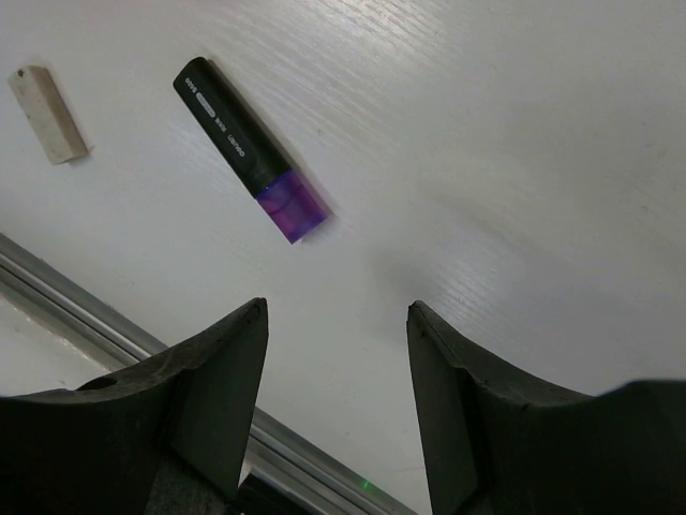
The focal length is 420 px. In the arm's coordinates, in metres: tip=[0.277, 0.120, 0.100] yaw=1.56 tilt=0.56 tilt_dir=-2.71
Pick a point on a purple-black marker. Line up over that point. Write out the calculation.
Purple-black marker: pixel (258, 163)
Where the gripper would land: (385, 234)
Offset right in the picture ≈ -0.064 m
Offset up in the picture ≈ 0.037 m
Picture right, in the arm's axes = (cos(yaw), sin(yaw)) = (cos(1.56), sin(1.56)) = (0.011, 1.000)
Picture up, in the arm's axes = (-sin(yaw), cos(yaw)) = (-1.000, 0.011)
Move = offset right × picture right + offset up × picture up = -0.064 × (0.011, 1.000) + 0.037 × (-1.000, 0.011) = (-0.038, -0.064) m
Goal = tip + move = (0.277, 0.120) + (-0.038, -0.064) = (0.239, 0.056) m
Distance to move = √((-0.038)² + (-0.064)²) = 0.074 m
Lined up before the move (within 0.02 m)? 0.074 ≥ 0.02, so no
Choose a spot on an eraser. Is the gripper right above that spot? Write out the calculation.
Eraser: pixel (32, 85)
Where the gripper would land: (385, 234)
Offset right in the picture ≈ -0.207 m
Offset up in the picture ≈ 0.077 m
Picture right, in the arm's axes = (cos(yaw), sin(yaw)) = (cos(1.56), sin(1.56)) = (0.011, 1.000)
Picture up, in the arm's axes = (-sin(yaw), cos(yaw)) = (-1.000, 0.011)
Move = offset right × picture right + offset up × picture up = -0.207 × (0.011, 1.000) + 0.077 × (-1.000, 0.011) = (-0.079, -0.206) m
Goal = tip + move = (0.277, 0.120) + (-0.079, -0.206) = (0.198, -0.086) m
Distance to move = √((-0.079)² + (-0.206)²) = 0.221 m
Lined up (within 0.02 m)? 0.221 ≥ 0.02, so no
